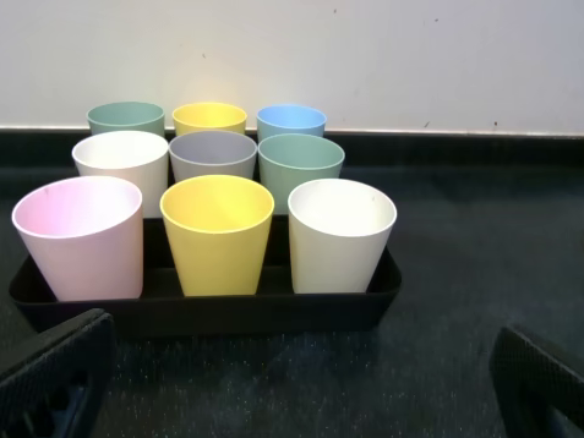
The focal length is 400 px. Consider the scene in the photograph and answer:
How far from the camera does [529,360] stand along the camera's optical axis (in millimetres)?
85

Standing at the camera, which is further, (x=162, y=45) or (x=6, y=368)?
(x=162, y=45)

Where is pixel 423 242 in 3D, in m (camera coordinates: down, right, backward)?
(0.024, 0.129, -0.394)

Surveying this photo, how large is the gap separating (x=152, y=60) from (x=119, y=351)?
30.3 cm

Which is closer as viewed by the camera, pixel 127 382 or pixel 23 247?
pixel 127 382

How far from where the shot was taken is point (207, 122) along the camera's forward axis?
408 mm

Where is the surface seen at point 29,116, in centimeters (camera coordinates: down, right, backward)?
(-11.3, -28.9, -42.7)

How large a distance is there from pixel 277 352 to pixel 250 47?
1.052ft

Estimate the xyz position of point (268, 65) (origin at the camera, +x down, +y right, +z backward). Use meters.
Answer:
(-0.171, -0.026, -0.441)

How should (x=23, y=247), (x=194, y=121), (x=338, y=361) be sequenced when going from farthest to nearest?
(x=194, y=121)
(x=23, y=247)
(x=338, y=361)

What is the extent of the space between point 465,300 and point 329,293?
128 mm

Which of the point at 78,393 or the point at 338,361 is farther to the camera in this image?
the point at 338,361

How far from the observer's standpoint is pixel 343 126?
49.6cm

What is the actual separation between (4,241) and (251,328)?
0.240 metres

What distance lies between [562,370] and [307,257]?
19.4 cm

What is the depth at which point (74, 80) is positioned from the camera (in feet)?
1.362

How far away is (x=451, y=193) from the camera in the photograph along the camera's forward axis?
1.585 feet

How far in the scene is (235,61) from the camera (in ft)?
1.418

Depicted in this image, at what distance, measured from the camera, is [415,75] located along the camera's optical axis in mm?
478

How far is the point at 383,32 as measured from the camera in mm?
445

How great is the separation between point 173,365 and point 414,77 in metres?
0.413

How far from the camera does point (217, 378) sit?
0.250 m

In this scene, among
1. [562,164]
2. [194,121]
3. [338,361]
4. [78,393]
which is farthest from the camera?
[562,164]
